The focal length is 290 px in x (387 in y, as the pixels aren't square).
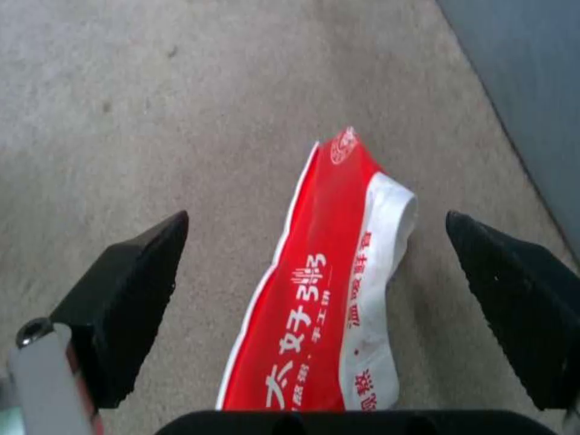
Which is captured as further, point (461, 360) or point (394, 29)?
point (394, 29)

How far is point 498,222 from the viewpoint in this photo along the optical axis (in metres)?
0.216

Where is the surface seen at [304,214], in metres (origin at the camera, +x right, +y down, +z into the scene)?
(0.009, 0.003, 0.208)

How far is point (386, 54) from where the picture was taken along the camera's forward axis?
10.77 inches

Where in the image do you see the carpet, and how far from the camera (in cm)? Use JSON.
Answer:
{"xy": [151, 109], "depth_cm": 26.8}

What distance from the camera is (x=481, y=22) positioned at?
0.806 feet

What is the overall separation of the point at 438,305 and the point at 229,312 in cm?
13.8

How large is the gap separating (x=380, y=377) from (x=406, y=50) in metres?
0.231

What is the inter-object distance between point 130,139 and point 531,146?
319 millimetres

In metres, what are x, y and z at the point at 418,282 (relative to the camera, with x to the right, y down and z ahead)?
(0.088, 0.038, 0.203)

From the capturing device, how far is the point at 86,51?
307 millimetres

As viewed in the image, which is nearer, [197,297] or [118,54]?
[197,297]

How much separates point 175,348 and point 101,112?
18.7cm

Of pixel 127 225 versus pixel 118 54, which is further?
pixel 118 54

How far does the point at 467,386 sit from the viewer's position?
0.599ft

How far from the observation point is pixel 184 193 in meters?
0.230

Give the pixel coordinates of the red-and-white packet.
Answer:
(320,290)

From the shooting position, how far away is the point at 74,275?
8.26 inches

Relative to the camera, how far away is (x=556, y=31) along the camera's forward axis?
18.8cm
